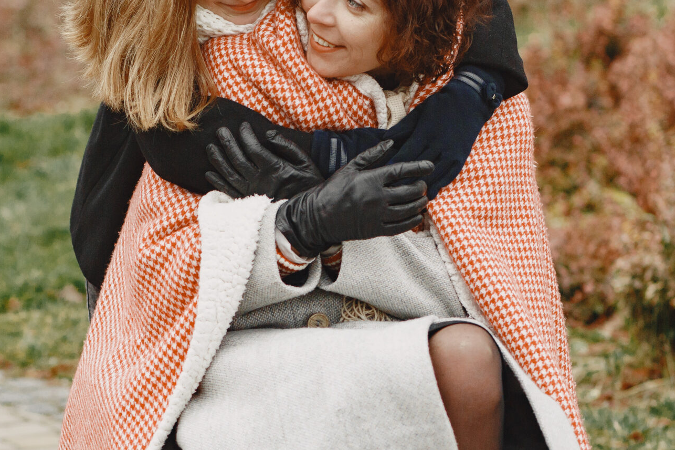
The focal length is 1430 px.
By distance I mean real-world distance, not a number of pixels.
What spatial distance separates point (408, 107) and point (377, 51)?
12 centimetres

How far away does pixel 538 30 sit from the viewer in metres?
9.41

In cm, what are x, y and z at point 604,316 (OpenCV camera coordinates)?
(104, 36, 568)

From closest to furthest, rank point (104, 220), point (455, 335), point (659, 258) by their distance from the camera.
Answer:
point (455, 335) → point (104, 220) → point (659, 258)

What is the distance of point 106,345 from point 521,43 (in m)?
6.66

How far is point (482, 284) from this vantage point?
92.0 inches

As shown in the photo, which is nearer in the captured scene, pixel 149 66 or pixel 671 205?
pixel 149 66

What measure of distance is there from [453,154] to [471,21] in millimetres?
266

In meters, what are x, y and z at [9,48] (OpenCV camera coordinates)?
(-2.58, -1.39, 11.11)

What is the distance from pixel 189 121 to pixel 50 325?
11.7 ft

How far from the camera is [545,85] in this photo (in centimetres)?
714

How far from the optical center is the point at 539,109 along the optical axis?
276 inches

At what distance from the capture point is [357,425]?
7.15ft

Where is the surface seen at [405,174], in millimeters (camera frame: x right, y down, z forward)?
(105, -78, 2217)

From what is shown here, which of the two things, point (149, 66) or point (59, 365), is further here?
point (59, 365)

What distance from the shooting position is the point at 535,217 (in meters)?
2.52

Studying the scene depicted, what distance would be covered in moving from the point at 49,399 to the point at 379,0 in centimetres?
312

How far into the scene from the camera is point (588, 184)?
6517mm

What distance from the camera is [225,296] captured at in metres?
2.27

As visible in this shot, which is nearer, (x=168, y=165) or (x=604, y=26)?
(x=168, y=165)

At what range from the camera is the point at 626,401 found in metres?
4.82

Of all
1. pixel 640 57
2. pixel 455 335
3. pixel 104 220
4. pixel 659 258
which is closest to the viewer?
pixel 455 335

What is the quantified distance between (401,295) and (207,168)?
39 cm
